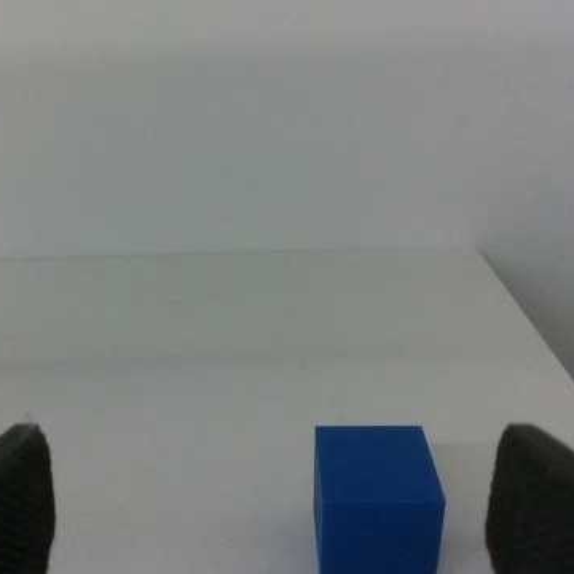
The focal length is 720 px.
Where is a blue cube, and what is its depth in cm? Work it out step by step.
Pixel: (377, 495)
Endpoints: (314, 499), (445, 499)
Apparent size = 445 − 314 = 131 px
Actual size ≈ 5.3 cm
Distance = focal length × actual size ÷ apparent size = 720 × 5.3 ÷ 131 = 29.1 cm
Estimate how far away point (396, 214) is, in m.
0.632
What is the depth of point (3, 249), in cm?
64.9
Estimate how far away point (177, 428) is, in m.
0.425
